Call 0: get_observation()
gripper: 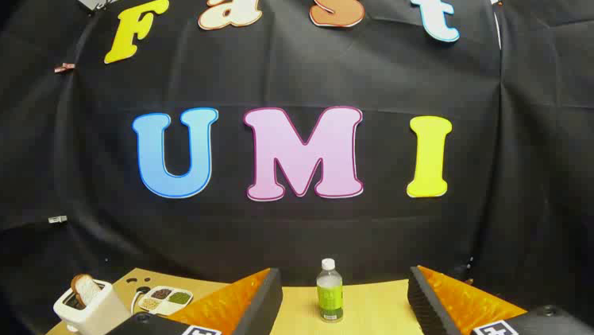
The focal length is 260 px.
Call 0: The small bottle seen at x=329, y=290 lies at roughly 523 mm from the camera.
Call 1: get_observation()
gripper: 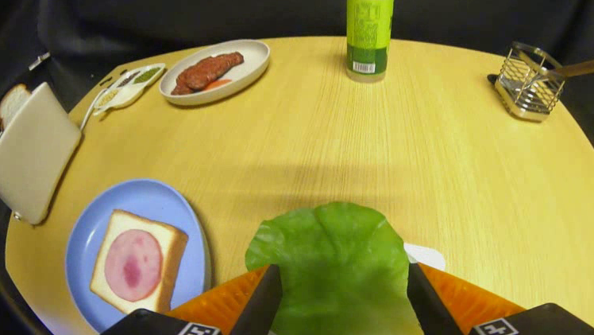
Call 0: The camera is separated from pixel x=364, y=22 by 774 mm.
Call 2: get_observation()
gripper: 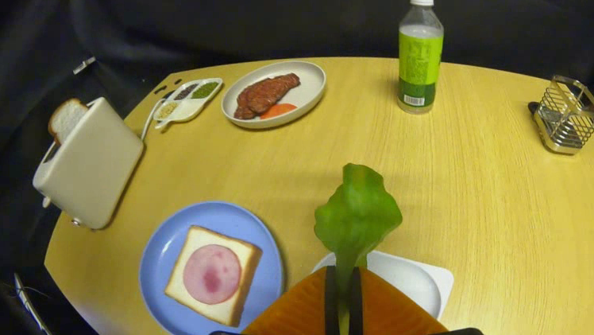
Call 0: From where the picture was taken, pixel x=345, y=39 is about 775 mm away.
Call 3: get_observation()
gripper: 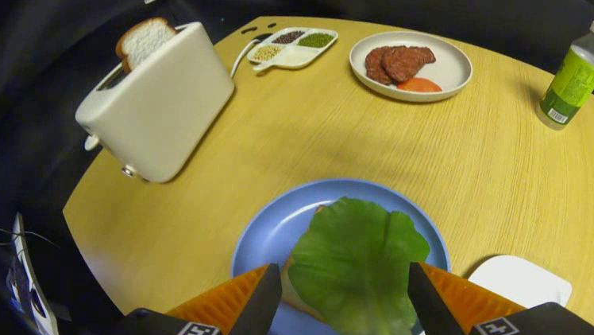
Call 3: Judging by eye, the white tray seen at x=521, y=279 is 156 mm from the camera.
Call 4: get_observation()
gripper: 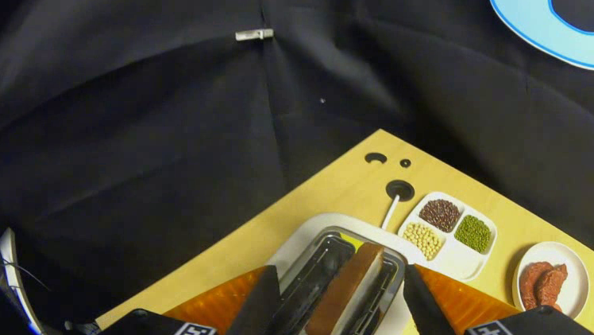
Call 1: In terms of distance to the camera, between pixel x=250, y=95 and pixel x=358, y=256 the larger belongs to pixel x=250, y=95.
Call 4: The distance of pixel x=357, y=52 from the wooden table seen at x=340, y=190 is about 380 mm.
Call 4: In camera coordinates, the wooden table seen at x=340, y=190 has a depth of 450 mm.
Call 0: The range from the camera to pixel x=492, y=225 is 758 mm.
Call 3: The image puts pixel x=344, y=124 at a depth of 334 mm.
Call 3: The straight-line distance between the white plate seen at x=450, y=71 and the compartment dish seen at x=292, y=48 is 293 mm.
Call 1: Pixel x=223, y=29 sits 550 mm from the camera.
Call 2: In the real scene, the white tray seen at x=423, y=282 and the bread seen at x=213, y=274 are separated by 211 mm, point to point.
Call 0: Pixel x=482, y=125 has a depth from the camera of 770 mm.
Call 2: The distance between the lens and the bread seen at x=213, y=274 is 244 mm.
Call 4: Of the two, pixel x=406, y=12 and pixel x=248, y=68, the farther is pixel x=248, y=68.
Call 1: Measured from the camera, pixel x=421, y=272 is 116 mm away.
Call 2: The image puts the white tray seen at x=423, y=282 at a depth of 201 mm.
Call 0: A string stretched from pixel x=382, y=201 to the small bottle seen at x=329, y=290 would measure 391 mm.
